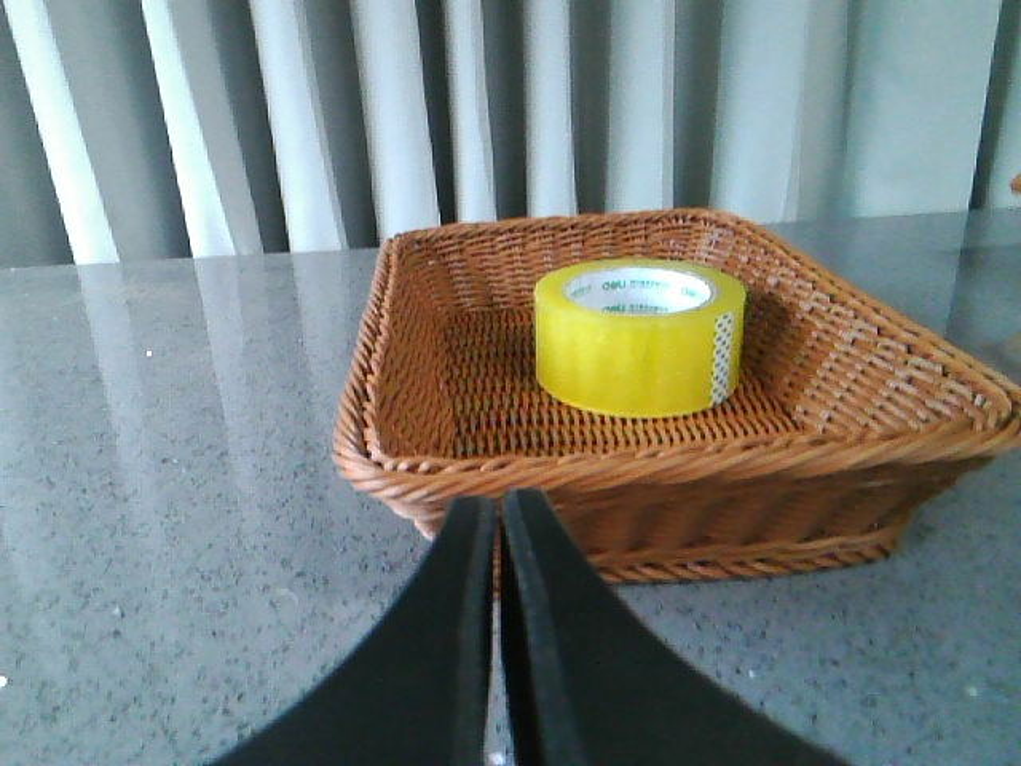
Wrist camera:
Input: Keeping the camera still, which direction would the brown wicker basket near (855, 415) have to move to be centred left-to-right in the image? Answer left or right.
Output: left
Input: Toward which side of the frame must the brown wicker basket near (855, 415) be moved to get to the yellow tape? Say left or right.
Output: left
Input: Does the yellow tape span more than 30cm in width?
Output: nope
